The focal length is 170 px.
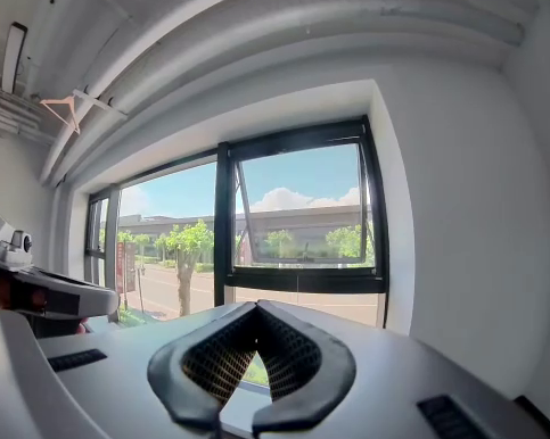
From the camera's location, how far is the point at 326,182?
41.96 inches

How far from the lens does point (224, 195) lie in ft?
3.400

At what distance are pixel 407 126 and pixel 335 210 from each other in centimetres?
63.1

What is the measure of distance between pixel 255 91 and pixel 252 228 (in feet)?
2.830

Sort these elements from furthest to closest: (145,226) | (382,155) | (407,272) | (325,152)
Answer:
(145,226)
(325,152)
(382,155)
(407,272)

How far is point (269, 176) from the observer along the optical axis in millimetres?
1159

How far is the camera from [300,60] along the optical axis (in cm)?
69.7

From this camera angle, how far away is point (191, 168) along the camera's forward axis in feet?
4.368

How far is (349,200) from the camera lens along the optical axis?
1041 mm

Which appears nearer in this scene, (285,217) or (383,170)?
(383,170)

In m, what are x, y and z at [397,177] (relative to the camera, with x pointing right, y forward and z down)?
(0.486, 0.601, -0.161)

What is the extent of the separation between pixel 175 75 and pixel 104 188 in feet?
6.517

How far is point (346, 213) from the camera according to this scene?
3.486 feet

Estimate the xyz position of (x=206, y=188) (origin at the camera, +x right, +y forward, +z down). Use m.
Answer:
(-0.529, 1.263, -0.245)

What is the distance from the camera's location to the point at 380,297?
30.50 inches

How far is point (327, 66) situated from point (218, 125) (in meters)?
0.672

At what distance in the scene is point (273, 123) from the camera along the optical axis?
3.081 feet

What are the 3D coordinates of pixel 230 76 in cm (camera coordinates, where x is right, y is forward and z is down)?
(-23.5, 78.2, -80.7)

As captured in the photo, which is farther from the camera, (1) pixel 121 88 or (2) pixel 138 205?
(2) pixel 138 205

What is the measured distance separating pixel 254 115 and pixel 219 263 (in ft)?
2.886

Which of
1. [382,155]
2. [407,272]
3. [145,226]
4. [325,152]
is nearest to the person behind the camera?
[407,272]

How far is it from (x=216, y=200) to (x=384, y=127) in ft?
3.222

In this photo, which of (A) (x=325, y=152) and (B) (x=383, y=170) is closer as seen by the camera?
(B) (x=383, y=170)
